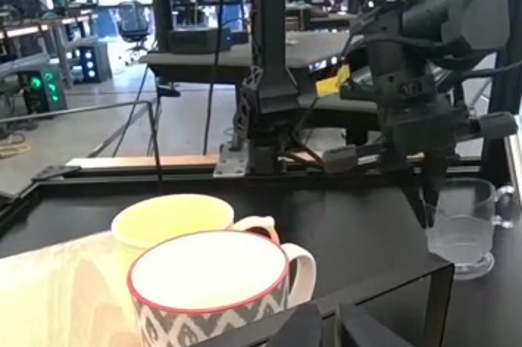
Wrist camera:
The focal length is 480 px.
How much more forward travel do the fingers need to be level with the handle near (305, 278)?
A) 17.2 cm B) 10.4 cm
A
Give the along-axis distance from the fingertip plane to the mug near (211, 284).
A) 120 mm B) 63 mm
A
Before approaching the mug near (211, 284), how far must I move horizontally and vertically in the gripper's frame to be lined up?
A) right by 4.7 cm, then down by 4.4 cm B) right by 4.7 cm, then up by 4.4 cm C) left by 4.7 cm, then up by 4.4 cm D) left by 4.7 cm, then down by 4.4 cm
D
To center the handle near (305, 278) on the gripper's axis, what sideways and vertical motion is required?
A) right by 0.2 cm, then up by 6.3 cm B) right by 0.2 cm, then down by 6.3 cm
B
